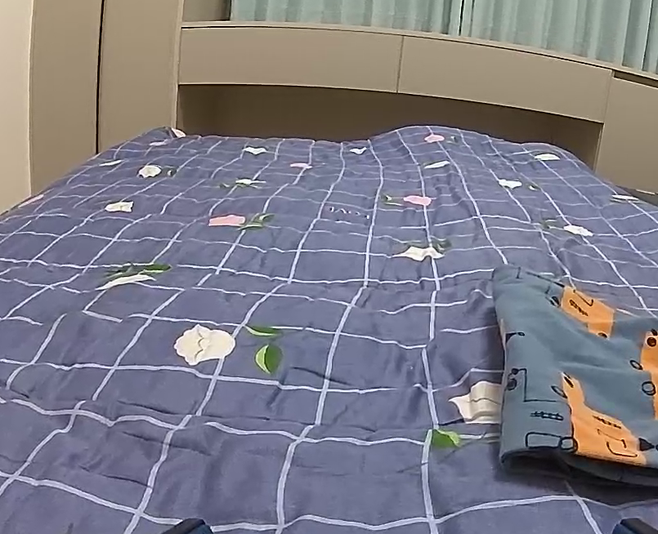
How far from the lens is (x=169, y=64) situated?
1.822 meters

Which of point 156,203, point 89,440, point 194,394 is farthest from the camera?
point 156,203

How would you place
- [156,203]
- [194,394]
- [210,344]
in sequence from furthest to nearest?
[156,203] > [210,344] > [194,394]

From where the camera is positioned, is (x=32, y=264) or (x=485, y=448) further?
(x=32, y=264)

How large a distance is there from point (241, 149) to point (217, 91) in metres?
0.899

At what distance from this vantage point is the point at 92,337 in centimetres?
40.1

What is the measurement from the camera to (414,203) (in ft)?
2.741

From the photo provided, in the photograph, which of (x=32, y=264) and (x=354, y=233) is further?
(x=354, y=233)

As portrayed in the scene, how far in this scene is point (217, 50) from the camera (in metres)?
1.816

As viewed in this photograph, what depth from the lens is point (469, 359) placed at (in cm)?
38.1

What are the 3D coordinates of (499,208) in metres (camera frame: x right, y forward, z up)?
(0.217, 0.770, 0.079)

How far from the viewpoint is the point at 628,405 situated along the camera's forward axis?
292 mm

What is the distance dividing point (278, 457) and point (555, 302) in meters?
0.211

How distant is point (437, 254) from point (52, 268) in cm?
37.6

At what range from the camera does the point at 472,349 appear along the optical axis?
1.296 feet

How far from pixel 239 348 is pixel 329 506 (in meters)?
0.161

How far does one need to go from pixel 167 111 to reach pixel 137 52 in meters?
0.223

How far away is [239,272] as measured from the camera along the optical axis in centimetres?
54.1

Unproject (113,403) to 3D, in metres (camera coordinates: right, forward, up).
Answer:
(-0.125, 0.330, -0.073)

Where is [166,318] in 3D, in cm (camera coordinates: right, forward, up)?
(-11.7, 42.8, -3.4)

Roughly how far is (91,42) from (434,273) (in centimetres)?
169.7

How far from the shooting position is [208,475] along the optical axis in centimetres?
27.5

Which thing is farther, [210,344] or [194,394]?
[210,344]
